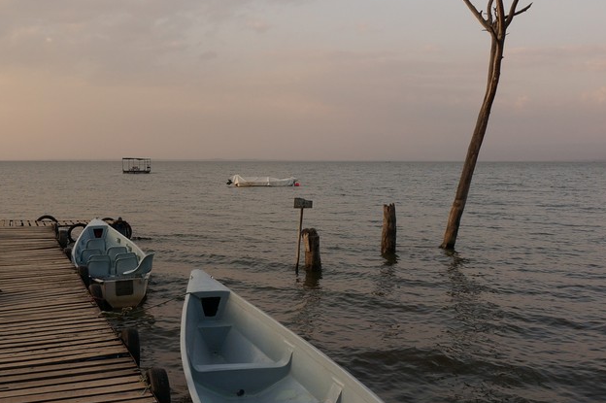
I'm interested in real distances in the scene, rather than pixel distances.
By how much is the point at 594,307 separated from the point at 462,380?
7257 mm

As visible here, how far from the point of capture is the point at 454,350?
1286 cm

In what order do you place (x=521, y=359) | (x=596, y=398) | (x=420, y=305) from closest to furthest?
(x=596, y=398)
(x=521, y=359)
(x=420, y=305)

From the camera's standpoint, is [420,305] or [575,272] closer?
[420,305]

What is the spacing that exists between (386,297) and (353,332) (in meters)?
3.49

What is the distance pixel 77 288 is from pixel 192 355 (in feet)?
18.0

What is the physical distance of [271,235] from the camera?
3059cm

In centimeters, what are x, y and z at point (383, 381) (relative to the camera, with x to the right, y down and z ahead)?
(152, 347, 1110)

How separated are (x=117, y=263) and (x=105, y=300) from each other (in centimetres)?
112

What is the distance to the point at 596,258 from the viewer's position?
2374 cm

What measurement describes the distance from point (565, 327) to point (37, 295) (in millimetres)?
12935

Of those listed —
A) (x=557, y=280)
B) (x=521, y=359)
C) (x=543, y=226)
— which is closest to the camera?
(x=521, y=359)

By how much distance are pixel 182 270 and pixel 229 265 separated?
2.06m

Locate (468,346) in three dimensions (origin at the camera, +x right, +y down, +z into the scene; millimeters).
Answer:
(3723, 3280, 13122)

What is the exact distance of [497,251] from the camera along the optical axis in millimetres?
25257

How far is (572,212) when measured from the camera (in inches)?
1688

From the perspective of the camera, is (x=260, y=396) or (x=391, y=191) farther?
(x=391, y=191)

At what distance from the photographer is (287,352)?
9.22 metres

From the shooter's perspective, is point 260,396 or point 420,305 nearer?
point 260,396

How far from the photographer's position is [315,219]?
37.8 meters

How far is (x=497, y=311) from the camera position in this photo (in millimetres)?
15940

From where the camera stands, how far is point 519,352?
504 inches

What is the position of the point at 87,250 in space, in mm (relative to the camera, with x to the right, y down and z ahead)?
(-7024, 1588, 17941)
